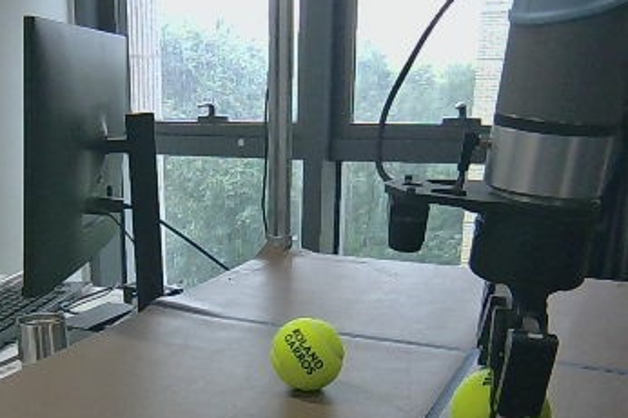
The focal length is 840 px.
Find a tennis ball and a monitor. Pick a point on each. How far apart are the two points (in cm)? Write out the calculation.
Tennis ball: at (307, 355), depth: about 76.1 cm
Monitor: at (77, 120), depth: about 108.5 cm
Gap across the image: about 38.7 cm
Depth gap = 108.5 - 76.1 = 32.4 cm
Straight-line distance = sqrt(gap across the image^2 + depth gap^2) = sqrt(38.7^2 + 32.4^2) = 50.5 cm
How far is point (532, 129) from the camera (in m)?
0.499
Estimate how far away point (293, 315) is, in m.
1.034
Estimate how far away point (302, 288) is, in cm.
116.6
